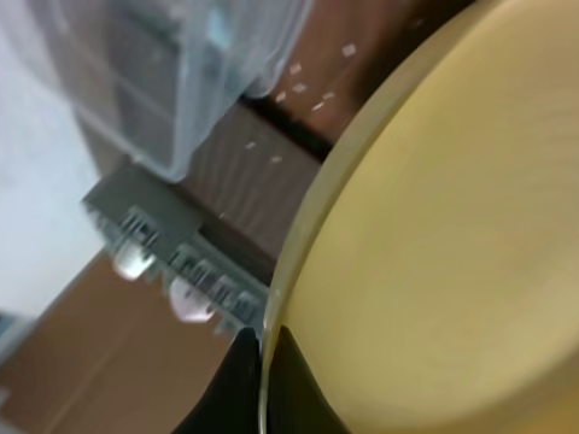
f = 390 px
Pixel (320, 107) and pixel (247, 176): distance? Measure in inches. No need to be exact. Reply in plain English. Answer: Taking depth into account, pixel (320, 107) and pixel (247, 176) are 6 in apart.
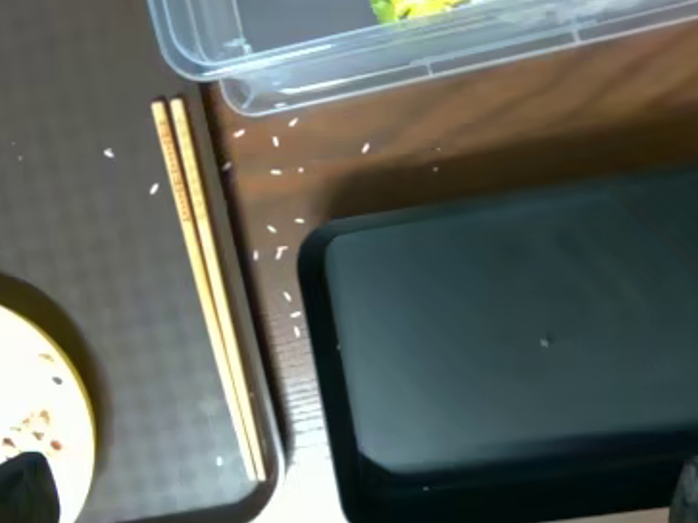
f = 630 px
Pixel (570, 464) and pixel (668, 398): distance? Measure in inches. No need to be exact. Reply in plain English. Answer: Taking depth into account, pixel (570, 464) and pixel (668, 398) are 3 in apart.
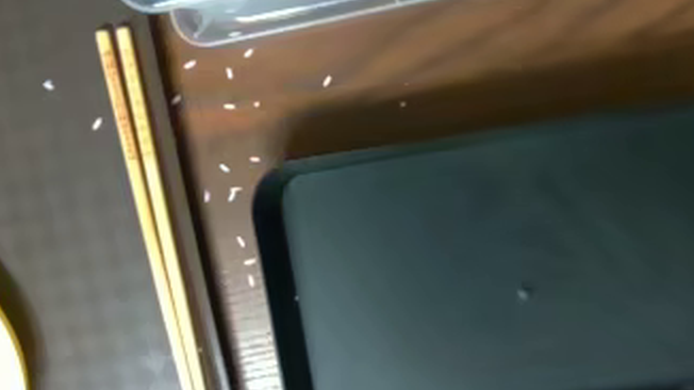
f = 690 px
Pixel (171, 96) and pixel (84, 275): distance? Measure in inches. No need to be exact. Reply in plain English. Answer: Taking depth into account, pixel (171, 96) and pixel (84, 275) are 4 in apart.
